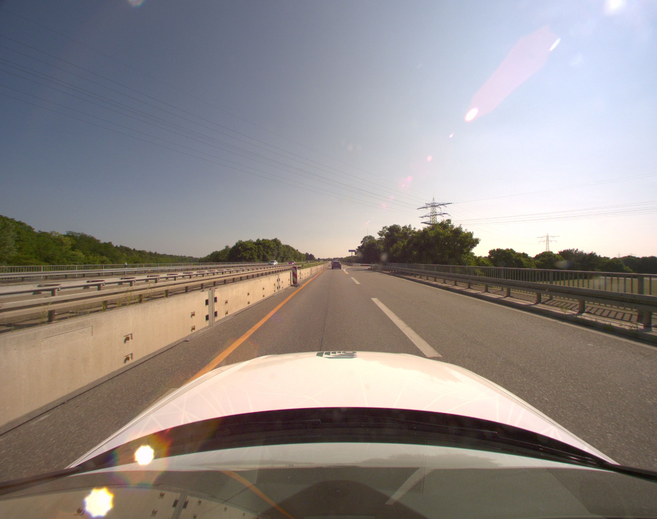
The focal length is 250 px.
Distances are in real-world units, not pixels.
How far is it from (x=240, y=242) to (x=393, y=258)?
56.1m

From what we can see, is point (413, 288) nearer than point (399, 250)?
Yes

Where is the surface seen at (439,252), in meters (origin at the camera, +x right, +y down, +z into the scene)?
(11.36, -0.63, 26.21)

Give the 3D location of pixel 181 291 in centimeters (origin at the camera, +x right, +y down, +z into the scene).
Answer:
(-725, 156, 1177)

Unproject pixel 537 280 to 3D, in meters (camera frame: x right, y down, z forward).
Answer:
(7.43, 0.79, 8.93)

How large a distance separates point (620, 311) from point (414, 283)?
9.43 metres

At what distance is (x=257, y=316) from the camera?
22.4 feet

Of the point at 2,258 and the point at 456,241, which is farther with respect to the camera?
the point at 2,258

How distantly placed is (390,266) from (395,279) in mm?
10943

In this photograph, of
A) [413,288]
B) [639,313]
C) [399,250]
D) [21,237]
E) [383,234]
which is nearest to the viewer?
[639,313]

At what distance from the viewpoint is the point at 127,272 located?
26.4 m

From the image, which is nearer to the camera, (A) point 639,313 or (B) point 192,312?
(B) point 192,312

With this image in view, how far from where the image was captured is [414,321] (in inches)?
233

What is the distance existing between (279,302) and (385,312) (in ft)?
12.8

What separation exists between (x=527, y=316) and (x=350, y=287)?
331 inches

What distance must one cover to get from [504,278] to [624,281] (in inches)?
177

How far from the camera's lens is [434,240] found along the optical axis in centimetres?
2476

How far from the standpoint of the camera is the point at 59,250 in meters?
72.8

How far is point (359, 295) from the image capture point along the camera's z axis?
410 inches

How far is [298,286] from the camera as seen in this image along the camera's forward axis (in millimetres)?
14312

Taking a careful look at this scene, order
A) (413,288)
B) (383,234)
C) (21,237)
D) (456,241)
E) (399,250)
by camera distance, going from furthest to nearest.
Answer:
1. (21,237)
2. (383,234)
3. (399,250)
4. (456,241)
5. (413,288)

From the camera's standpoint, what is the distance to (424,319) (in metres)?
6.19

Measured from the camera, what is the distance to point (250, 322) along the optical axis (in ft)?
20.1
